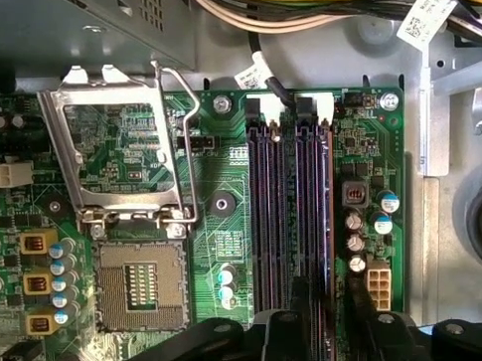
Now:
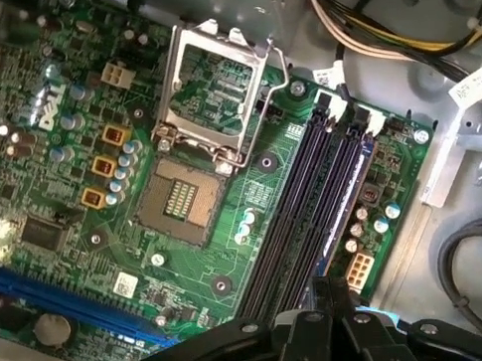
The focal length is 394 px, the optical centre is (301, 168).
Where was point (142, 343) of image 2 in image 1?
out of view
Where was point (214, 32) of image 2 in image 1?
[84, 80]
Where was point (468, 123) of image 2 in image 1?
[439, 63]
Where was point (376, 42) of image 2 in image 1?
[291, 13]
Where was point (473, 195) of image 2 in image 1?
[481, 143]
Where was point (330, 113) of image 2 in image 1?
[266, 119]
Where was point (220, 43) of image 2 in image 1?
[99, 90]
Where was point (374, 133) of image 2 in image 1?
[329, 121]
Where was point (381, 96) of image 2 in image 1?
[324, 74]
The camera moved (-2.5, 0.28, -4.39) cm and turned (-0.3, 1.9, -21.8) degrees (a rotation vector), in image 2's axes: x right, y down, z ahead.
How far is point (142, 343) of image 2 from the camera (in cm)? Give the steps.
Match in image 1: out of view, so can't triangulate
Estimated depth ≈ 22.6 cm
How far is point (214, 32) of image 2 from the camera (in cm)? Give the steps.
Match in image 1: (84, 80)
Lens distortion: small
With the camera's turn undone = (84, 80) rotated by (0.3, -1.9, 21.8) degrees = (117, -2)
Disparity in x = 117 - 214 = -97 px
Pixels from centre = 117 - 301 = -184 px
Depth = (focal length * move right - pixels from centre * move ahead) / disparity = (394 * (-2.5) - (-184) * (-4.39)) / (-97) = (-985 - 807.76) / (-97) = -1792.76 / (-97) = 18.5 cm
